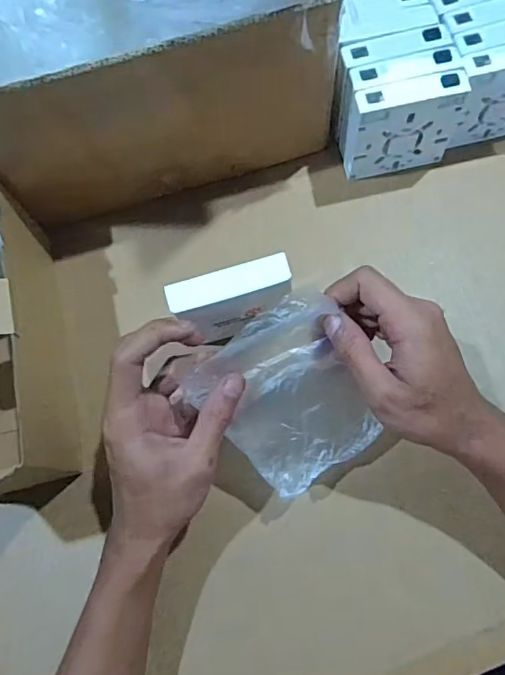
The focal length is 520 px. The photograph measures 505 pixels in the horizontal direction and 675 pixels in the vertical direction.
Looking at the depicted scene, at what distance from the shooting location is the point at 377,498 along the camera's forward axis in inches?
15.24

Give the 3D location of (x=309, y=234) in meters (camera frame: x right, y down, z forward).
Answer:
(0.050, -0.089, 0.454)

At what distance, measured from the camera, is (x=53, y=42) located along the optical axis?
42.8cm

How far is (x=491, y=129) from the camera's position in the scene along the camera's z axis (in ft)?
1.501

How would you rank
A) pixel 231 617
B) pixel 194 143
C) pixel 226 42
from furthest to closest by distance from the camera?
pixel 194 143 > pixel 231 617 > pixel 226 42

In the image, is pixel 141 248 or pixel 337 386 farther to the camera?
pixel 141 248

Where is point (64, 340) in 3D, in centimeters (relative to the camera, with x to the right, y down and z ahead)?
(-15.7, 0.3, 44.3)

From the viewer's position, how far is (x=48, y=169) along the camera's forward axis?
1.343ft

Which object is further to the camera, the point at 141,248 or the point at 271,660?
the point at 141,248

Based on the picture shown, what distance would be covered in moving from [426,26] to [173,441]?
14.40 inches

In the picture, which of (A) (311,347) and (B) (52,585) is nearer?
(A) (311,347)

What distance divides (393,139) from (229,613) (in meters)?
0.392

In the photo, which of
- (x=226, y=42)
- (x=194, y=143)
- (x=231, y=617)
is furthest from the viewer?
(x=194, y=143)

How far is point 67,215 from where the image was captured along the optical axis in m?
0.449

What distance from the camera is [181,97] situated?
1.238 ft

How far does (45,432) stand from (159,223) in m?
0.204

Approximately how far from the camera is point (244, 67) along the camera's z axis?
1.193 ft

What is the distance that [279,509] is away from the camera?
0.392 meters

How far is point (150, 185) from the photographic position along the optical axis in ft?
1.462

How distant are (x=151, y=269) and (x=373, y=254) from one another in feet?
0.633

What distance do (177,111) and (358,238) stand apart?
0.178 m

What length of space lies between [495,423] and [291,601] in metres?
0.198

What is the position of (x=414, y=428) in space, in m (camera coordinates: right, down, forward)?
(0.099, 0.056, 0.308)
